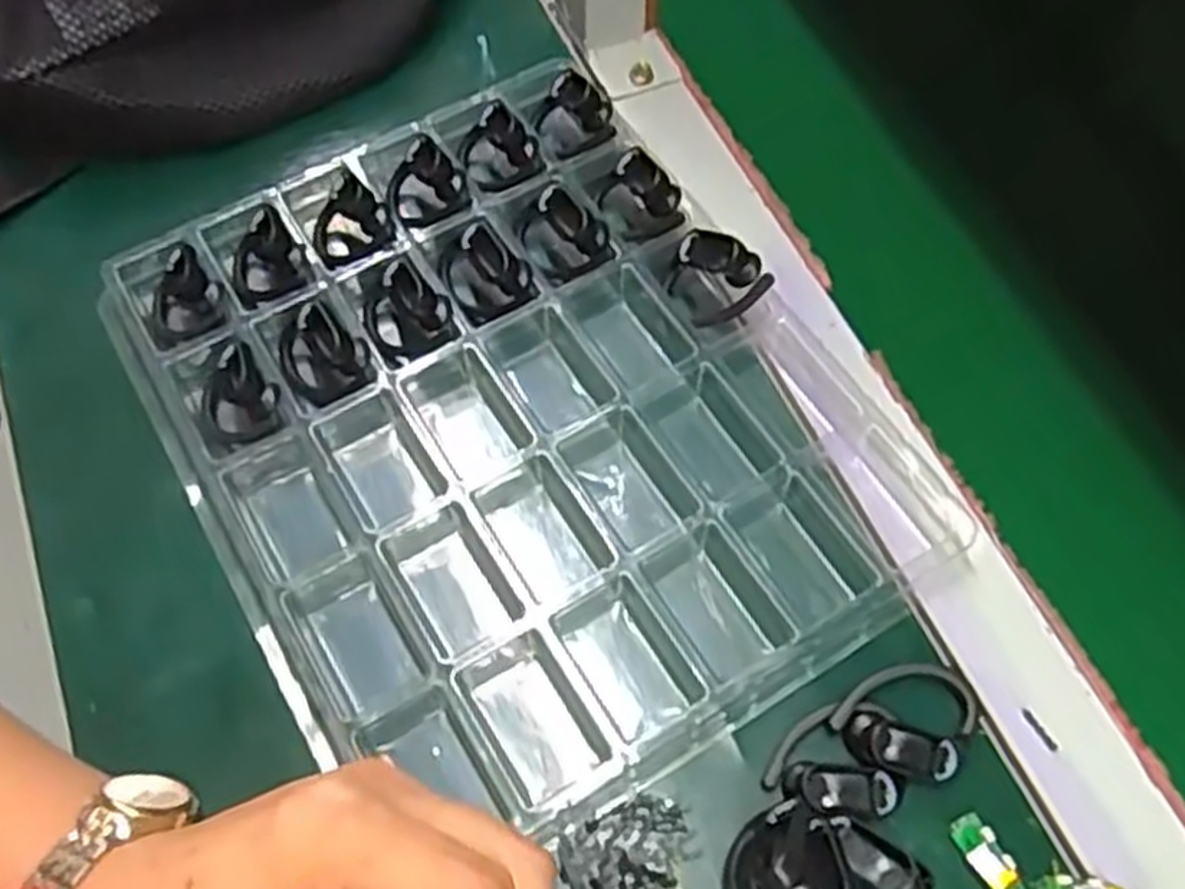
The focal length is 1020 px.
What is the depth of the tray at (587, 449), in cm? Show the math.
Opposite edges: (371, 138), (677, 767)
Real size ≈ 27.2 cm
Size in the image = sqrt((677 - 371)^2 + (767 - 138)^2) = 699 px
Distance = focal length * real size / size in the image = 1020 * 27.2 / 699 = 39.7 cm
